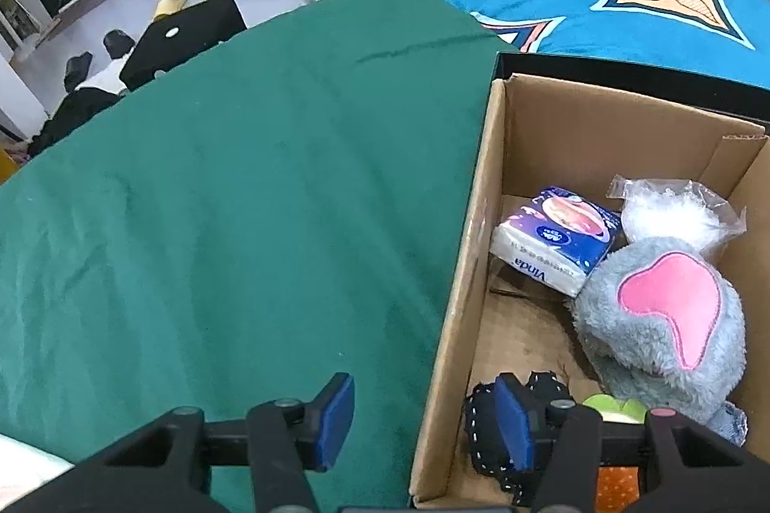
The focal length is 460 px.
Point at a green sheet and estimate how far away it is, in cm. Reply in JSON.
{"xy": [250, 230], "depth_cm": 30.0}
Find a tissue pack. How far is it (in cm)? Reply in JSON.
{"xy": [556, 236], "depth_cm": 20.1}
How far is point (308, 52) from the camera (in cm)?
38.4
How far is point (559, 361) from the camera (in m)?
0.220
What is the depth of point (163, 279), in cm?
29.3
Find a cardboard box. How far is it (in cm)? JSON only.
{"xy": [570, 135], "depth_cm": 21.2}
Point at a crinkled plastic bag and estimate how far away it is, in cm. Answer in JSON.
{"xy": [687, 210], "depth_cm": 18.5}
